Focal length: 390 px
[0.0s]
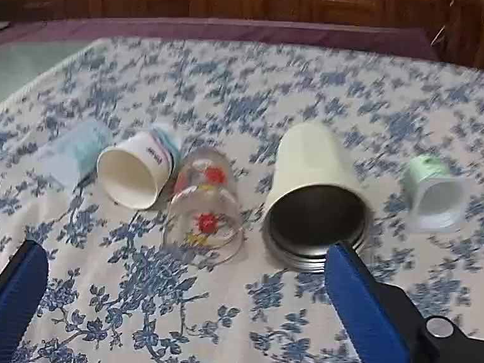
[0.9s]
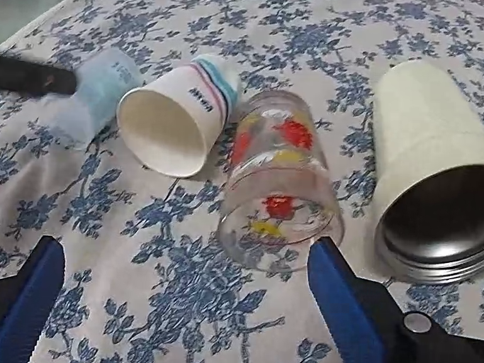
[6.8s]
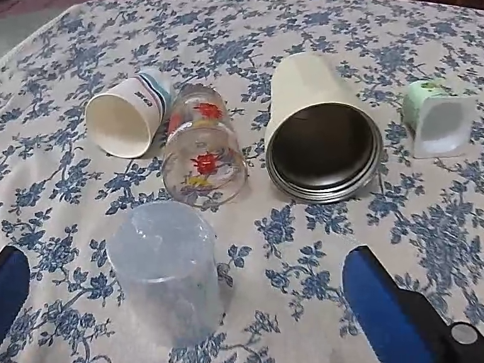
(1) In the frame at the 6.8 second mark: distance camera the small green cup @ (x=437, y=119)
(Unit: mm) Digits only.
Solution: 297
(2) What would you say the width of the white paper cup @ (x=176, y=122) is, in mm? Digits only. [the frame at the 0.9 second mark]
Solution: 65
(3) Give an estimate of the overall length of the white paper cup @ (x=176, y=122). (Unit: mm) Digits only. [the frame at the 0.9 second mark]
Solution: 95
